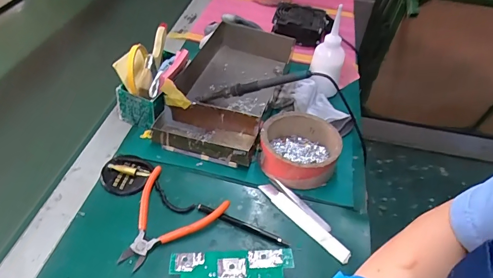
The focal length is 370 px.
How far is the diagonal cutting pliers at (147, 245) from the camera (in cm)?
48.9
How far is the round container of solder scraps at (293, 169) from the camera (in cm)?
58.3
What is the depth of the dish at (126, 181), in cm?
54.2
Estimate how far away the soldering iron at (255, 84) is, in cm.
63.3
